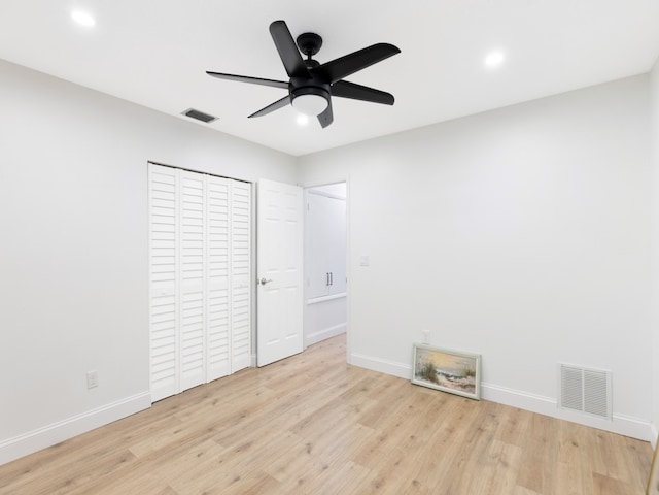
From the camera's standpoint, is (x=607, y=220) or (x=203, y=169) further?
(x=203, y=169)

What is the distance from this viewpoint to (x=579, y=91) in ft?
8.47

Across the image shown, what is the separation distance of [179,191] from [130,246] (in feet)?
2.30

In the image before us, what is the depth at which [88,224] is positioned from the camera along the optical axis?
8.30 ft

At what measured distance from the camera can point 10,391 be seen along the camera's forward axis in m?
2.17

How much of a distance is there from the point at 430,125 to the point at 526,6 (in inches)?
64.2

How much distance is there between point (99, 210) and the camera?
2.60 m

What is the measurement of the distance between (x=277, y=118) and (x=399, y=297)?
2.23m

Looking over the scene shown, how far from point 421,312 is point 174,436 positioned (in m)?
2.44

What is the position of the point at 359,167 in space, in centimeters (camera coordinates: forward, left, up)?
(385, -36, 95)

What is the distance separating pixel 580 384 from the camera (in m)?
2.56

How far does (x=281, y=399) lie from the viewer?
2.99 meters

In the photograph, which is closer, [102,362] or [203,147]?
[102,362]

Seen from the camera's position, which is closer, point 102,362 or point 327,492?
point 327,492

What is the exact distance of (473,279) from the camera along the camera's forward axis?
3.08 meters

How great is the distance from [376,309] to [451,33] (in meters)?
2.68

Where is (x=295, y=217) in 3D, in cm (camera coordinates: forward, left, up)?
(429, 46, 40)

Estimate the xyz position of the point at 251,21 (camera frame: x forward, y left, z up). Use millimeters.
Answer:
(1822, 436, 1269)

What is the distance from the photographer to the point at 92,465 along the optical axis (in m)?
2.11

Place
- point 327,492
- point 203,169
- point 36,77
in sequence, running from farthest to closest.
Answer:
point 203,169, point 36,77, point 327,492

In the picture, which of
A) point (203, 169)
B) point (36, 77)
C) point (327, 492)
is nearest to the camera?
point (327, 492)

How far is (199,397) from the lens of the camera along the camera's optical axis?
3.05 m

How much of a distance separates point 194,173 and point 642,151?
12.3ft
